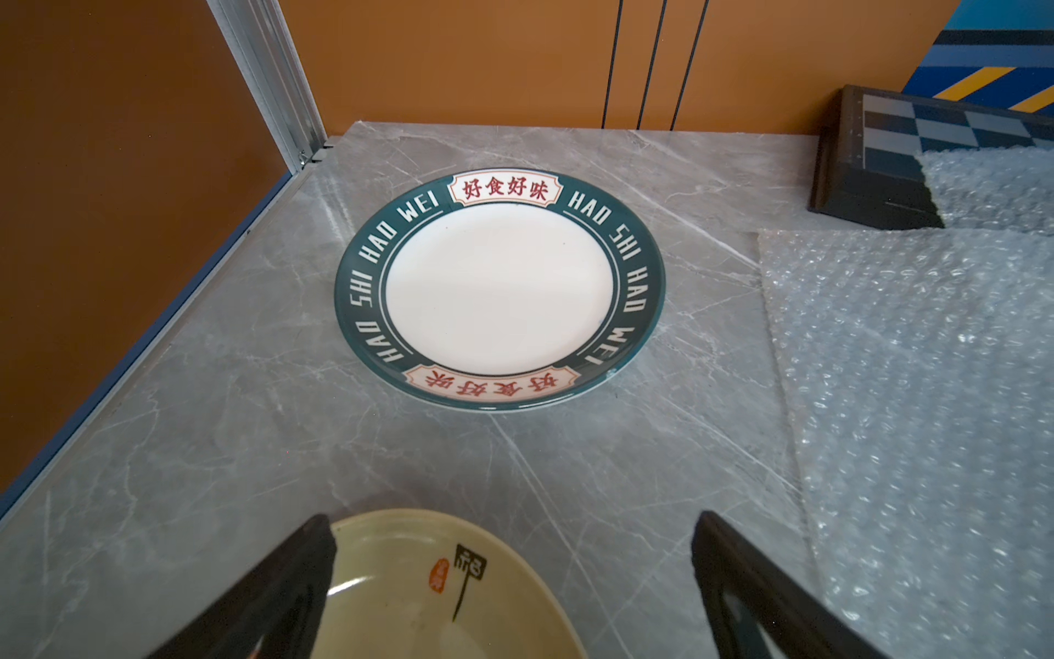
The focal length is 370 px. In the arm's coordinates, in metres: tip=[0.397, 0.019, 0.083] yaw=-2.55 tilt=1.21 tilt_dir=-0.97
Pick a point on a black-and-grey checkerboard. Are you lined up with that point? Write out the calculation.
Black-and-grey checkerboard: at (879, 165)
Going straight down, the gripper lands at: (516, 575)
Gap right in the picture ≈ 0.260 m
Gap up in the picture ≈ 0.229 m
Picture right, in the arm's axes = (cos(yaw), sin(yaw)) = (cos(-2.55), sin(-2.55)) = (-0.830, -0.558)
Picture up, in the arm's axes = (-sin(yaw), cos(yaw)) = (0.558, -0.830)
Move = gap right × picture right + gap up × picture up = 0.260 × (-0.830, -0.558) + 0.229 × (0.558, -0.830) = (-0.088, -0.335) m
Target = tip + move = (0.397, 0.019) + (-0.088, -0.335) = (0.309, -0.316) m
Length of the move = √((-0.088)² + (-0.335)²) = 0.346 m
Lined up (within 0.02 m)? 0.346 ≥ 0.02, so no
